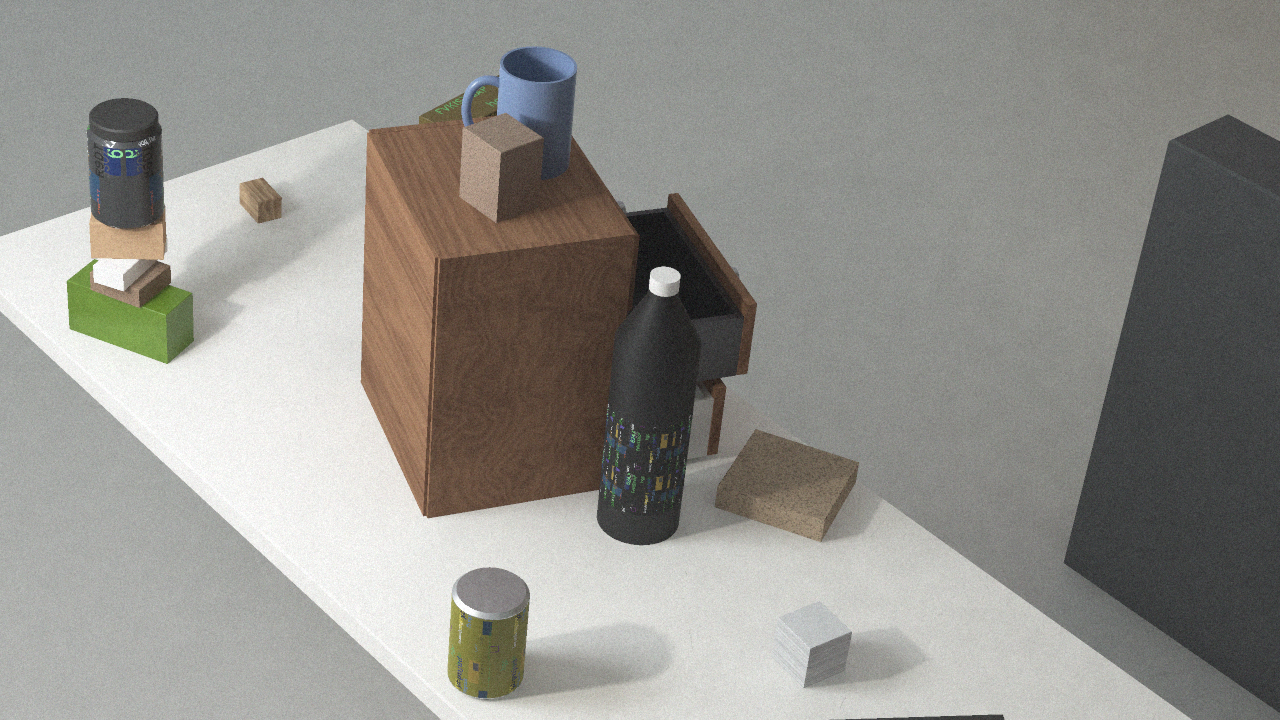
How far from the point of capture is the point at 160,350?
2.677 m

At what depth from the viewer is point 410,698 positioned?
11.747 feet

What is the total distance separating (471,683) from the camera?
7.466 feet

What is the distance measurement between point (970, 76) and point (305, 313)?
2.874 meters

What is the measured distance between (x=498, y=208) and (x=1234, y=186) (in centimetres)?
147.0

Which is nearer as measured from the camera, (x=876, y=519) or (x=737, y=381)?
(x=876, y=519)

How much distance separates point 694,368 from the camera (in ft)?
7.855

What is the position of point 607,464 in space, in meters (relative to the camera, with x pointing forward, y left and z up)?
(2.467, 0.034, -0.108)

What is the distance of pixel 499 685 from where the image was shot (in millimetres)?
2278

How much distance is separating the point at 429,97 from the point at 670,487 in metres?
2.736

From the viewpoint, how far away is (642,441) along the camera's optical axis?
2420mm

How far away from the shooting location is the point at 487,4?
5442 millimetres

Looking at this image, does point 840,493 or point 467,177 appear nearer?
point 467,177

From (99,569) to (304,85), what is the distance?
1.603m

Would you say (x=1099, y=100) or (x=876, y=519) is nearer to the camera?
(x=876, y=519)

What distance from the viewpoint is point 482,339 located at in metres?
2.392

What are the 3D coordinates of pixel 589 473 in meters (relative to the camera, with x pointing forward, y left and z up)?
(2.550, 0.054, -0.121)
